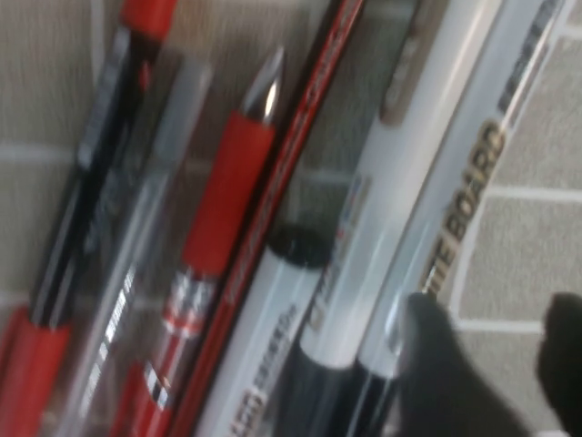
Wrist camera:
**Question:** Quick one: depth of the pen at pixel [473, 182]? (Unit: centimeters) A rough figure will do.
**Answer:** 12 cm

**Question:** Estimate how far from the lens pixel [416, 38] is. (Unit: centimeters) A rough figure will do.
**Answer:** 12 cm

**Question:** How far off is pixel [479, 237] from whoever took this picture? (Unit: centimeters) A rough figure will do.
**Answer:** 16 cm

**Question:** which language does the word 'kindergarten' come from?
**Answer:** german

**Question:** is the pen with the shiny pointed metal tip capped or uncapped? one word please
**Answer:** uncapped

**Question:** Are the camera and pixel [526, 198] less than 30 cm apart?
**Answer:** yes

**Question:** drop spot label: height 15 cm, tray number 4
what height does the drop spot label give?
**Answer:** the label gives a height of 15 cm.

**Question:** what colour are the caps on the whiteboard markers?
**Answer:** black

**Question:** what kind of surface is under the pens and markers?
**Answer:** they're on a greyish-brown surface with a tile or brick pattern and pale lines.

